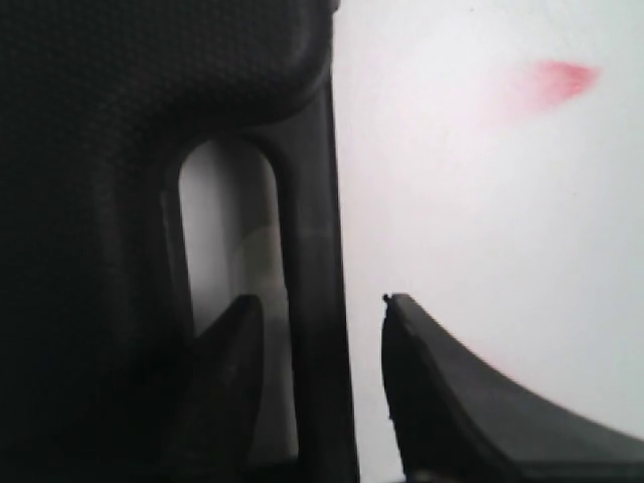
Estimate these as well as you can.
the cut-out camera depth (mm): 145
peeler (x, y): can't see any peeler
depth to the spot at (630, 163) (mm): 161
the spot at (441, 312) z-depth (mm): 159
